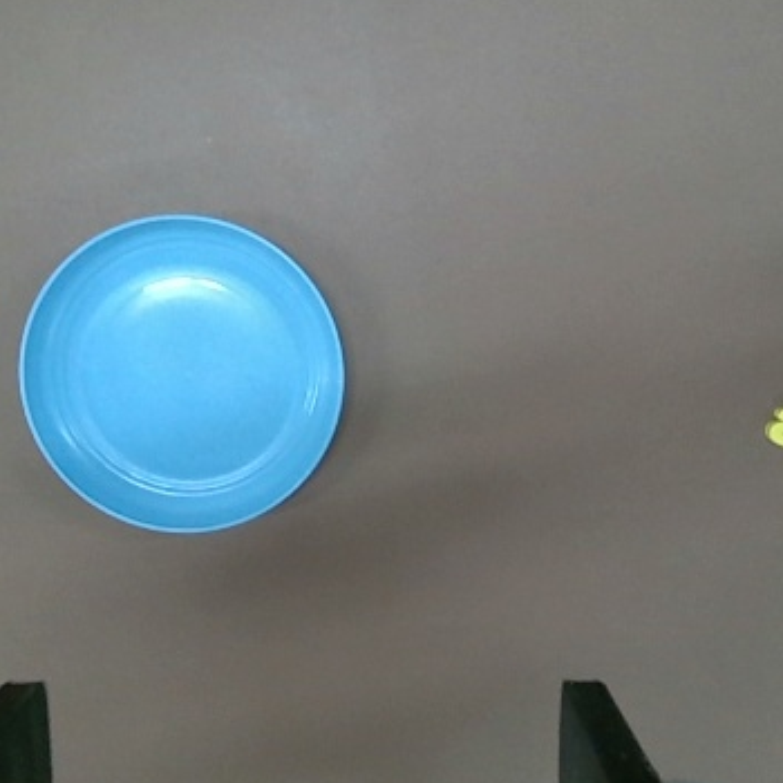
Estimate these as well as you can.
the blue plate @ (180, 368) camera depth: 55.0 centimetres
Aim at the blue plate @ (180, 368) image vertical direction: up
the blue plate @ (180, 368) left-right relation to gripper: left
